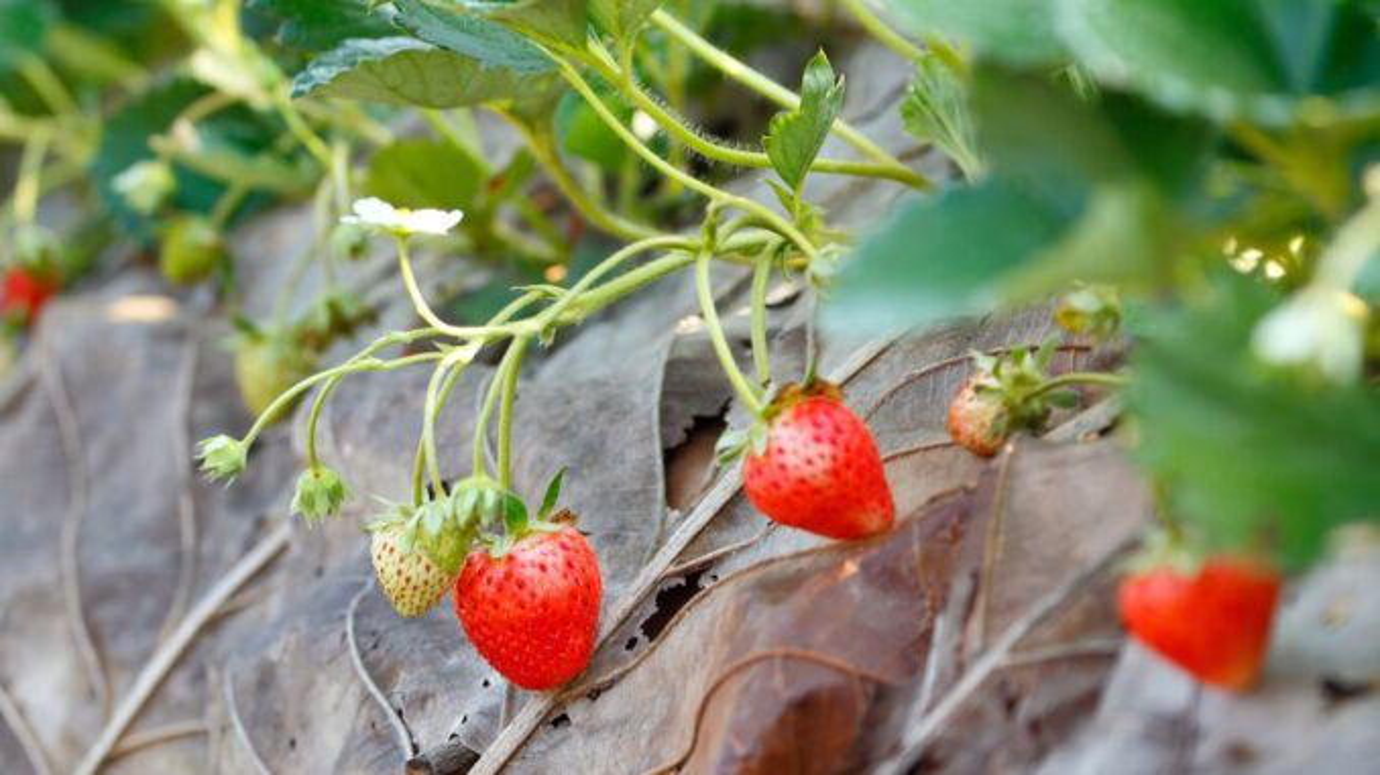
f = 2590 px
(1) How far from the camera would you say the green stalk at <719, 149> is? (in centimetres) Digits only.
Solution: 61.9
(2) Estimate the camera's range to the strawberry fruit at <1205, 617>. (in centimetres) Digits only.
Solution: 45.2
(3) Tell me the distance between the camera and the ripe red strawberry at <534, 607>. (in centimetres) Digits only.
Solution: 56.9
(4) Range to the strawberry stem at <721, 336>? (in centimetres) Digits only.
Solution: 54.9
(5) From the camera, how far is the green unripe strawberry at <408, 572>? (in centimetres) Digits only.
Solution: 57.6
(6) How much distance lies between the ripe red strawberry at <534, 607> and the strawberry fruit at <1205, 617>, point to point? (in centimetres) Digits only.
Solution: 17.1
